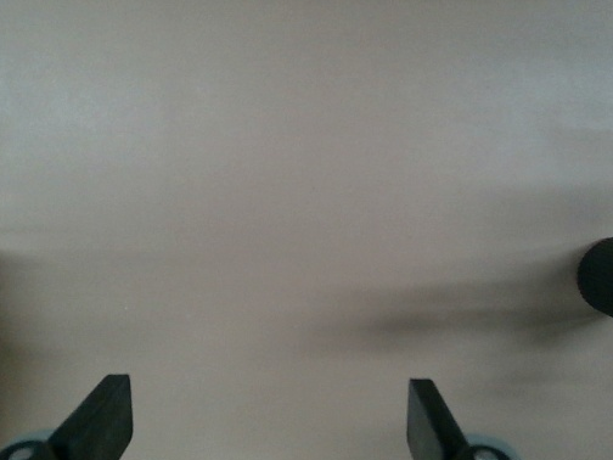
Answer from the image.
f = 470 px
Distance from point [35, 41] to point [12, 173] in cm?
15.8 cm

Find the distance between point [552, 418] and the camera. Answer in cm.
61.5 cm

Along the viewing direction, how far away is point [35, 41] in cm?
53.8 cm

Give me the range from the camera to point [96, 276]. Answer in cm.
57.9 cm

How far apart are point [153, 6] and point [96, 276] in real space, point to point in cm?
33.0 cm

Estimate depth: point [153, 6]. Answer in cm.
53.6 cm

